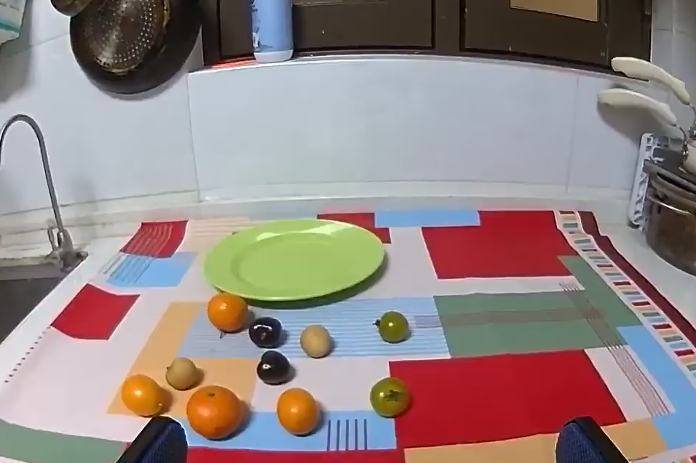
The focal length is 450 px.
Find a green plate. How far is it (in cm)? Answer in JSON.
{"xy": [290, 259], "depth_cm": 55.2}
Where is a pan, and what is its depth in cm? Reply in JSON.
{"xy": [129, 43], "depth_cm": 49.2}
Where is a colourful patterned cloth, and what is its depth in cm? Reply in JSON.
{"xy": [537, 328], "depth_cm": 42.5}
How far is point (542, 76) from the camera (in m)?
0.580
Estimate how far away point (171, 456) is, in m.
0.097
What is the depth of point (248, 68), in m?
0.566
